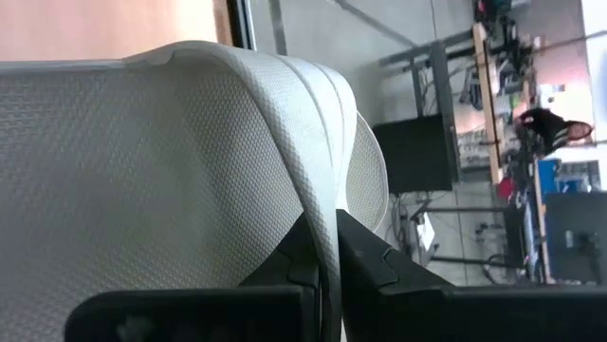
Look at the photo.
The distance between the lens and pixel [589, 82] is 4.12 metres.
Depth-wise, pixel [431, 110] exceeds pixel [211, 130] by 2.78 metres.
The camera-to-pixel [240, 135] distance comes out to 0.13 metres.
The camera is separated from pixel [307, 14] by 2.05 metres.
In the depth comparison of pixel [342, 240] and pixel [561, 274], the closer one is pixel [342, 240].
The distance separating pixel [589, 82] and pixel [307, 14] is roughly 4.36 metres.
